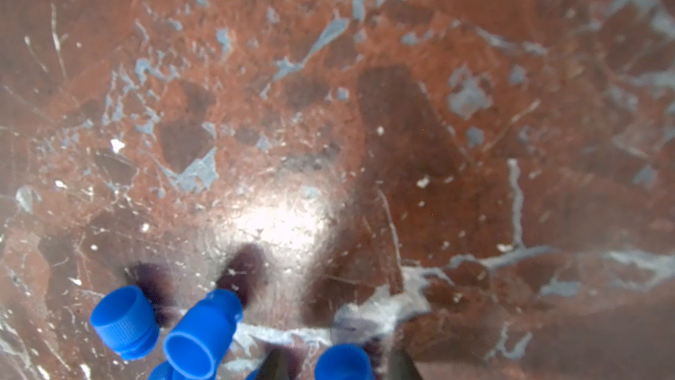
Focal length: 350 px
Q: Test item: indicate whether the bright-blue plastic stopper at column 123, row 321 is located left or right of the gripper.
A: Left!
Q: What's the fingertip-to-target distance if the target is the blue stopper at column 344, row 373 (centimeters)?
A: About 0.3 cm from the blue stopper at column 344, row 373.
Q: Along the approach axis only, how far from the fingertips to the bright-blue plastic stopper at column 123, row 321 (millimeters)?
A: Close to 13 mm.
